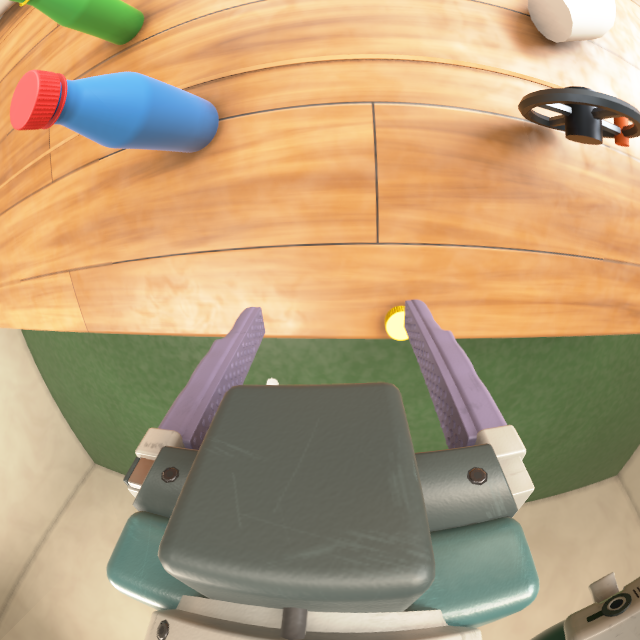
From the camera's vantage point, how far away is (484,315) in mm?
301

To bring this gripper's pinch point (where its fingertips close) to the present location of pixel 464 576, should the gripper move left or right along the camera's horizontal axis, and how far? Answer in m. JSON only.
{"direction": "right", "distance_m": 0.016}

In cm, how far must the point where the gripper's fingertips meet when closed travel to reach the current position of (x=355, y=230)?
14.3

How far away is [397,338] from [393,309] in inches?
1.22

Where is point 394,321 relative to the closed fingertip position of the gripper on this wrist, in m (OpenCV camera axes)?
(0.069, 0.004, 0.131)

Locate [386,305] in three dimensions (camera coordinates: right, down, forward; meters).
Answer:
(0.070, -0.015, 0.310)

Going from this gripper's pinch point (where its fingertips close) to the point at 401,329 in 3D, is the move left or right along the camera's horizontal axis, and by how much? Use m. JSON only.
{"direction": "right", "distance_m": 0.077}

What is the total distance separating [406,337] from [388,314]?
31 mm

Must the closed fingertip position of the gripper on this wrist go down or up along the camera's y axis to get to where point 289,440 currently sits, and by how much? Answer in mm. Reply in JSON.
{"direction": "down", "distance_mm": 19}

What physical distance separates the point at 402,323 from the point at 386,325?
0.055ft

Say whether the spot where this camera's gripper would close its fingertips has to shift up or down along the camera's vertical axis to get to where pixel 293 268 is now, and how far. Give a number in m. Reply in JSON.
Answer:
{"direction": "up", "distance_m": 0.051}

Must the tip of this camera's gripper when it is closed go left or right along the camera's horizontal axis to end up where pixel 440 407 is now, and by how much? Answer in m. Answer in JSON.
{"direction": "right", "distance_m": 0.036}

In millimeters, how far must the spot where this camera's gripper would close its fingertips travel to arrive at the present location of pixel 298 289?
152

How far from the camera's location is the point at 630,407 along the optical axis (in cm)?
118.5

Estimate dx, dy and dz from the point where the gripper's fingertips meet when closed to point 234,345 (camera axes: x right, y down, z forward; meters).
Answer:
(-0.046, 0.013, -0.039)

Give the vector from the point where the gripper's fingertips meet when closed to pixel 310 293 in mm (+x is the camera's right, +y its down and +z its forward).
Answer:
(-18, -26, 146)

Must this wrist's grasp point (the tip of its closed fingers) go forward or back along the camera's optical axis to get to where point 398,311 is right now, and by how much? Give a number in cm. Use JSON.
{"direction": "forward", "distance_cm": 12.8}

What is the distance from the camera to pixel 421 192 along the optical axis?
10.05 inches

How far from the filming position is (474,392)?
87mm

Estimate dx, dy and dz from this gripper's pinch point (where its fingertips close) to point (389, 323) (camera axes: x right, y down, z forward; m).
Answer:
(0.064, 0.006, 0.133)
